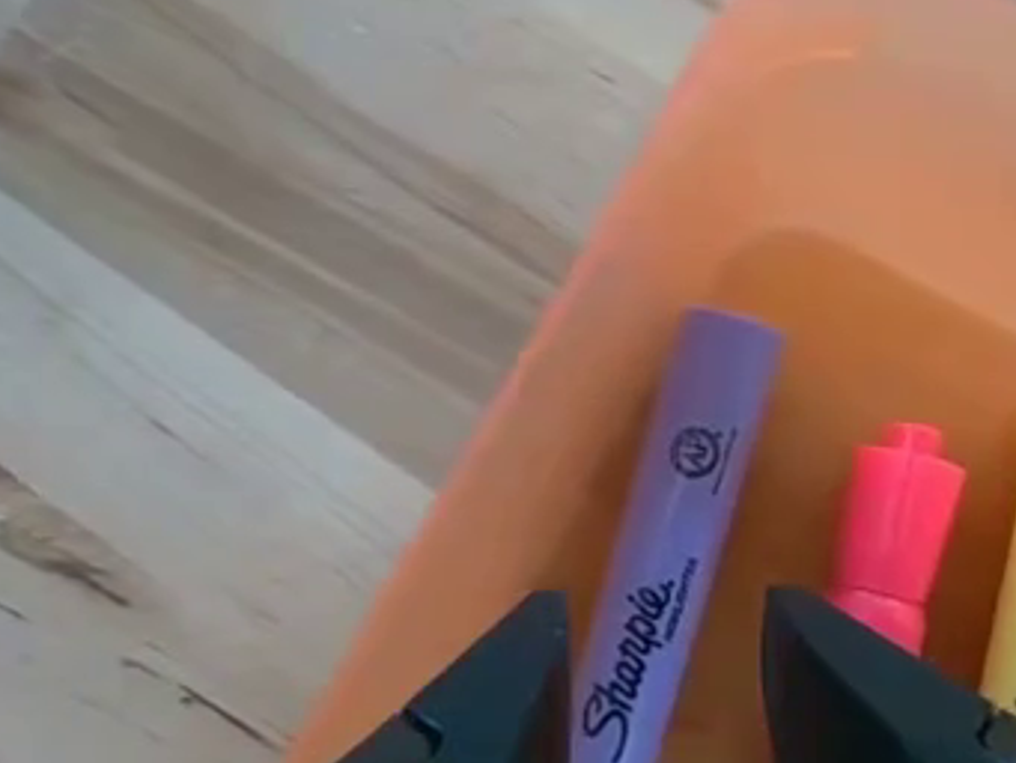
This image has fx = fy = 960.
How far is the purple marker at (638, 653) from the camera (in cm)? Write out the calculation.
True size: about 1.6 cm
Opposite edges: (591, 639), (686, 667)
Size in pixels = sqrt((686 - 591)^2 + (667 - 639)^2) = 99 px
Depth = focal length * true size / size in pixels = 960 * 1.6 / 99 = 15.5 cm
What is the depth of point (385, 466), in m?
0.182
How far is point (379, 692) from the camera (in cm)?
17.9
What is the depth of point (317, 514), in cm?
18.2
